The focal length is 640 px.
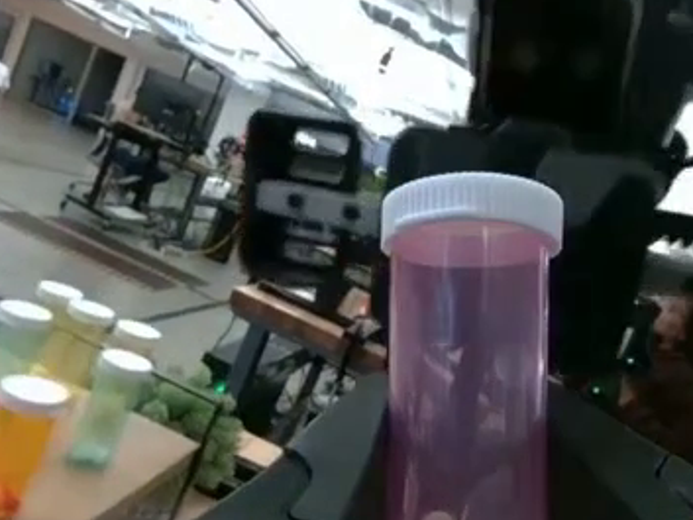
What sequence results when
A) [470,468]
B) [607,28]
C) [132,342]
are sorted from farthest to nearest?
[132,342]
[607,28]
[470,468]

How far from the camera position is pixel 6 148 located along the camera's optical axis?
18.843ft

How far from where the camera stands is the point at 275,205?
8.62 inches

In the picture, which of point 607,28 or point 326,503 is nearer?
point 326,503

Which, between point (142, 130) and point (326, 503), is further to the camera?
point (142, 130)

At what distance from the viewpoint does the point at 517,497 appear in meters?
0.08

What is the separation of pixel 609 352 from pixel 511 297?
0.10 m

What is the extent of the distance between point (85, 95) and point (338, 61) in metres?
2.16

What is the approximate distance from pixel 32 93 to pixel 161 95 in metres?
1.19

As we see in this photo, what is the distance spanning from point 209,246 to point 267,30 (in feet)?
6.04

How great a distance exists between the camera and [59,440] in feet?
1.19

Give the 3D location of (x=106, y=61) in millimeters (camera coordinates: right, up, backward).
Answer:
(-1969, 1638, -5563)

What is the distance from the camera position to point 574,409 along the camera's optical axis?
8.4 centimetres

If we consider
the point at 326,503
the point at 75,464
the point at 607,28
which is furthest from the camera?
the point at 75,464

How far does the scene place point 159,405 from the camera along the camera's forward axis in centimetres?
49.5

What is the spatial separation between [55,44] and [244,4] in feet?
5.40

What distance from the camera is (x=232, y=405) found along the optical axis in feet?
1.90

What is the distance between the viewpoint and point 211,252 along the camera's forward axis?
18.307 feet

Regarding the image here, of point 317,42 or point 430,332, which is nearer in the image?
point 430,332

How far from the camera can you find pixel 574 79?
0.630 ft

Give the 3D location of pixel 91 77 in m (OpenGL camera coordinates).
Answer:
(-2.108, 1.513, -5.589)

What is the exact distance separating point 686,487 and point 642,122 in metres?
0.16

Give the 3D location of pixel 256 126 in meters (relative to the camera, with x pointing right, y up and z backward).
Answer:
(-0.029, 0.044, -0.215)
